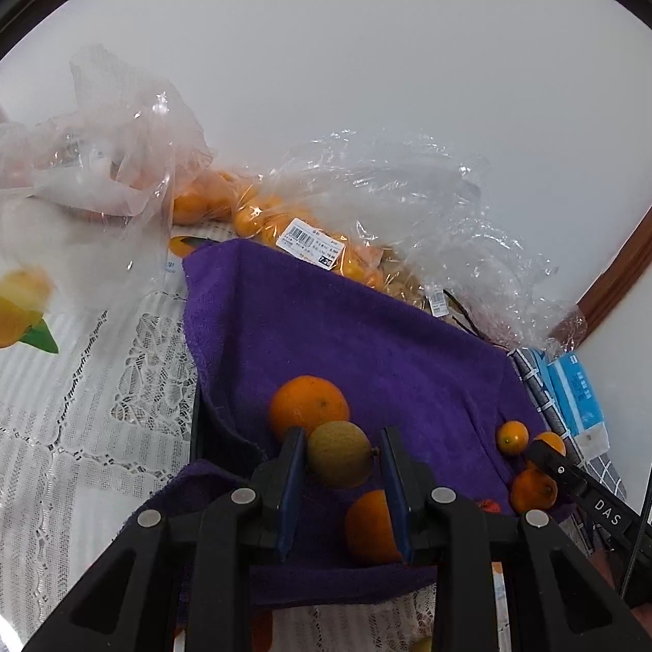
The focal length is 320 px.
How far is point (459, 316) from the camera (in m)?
0.362
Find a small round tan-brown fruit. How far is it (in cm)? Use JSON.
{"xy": [339, 452], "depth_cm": 11.4}
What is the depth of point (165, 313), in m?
0.174
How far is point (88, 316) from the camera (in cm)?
13.8
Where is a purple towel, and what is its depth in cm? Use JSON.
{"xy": [268, 318], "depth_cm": 20.9}
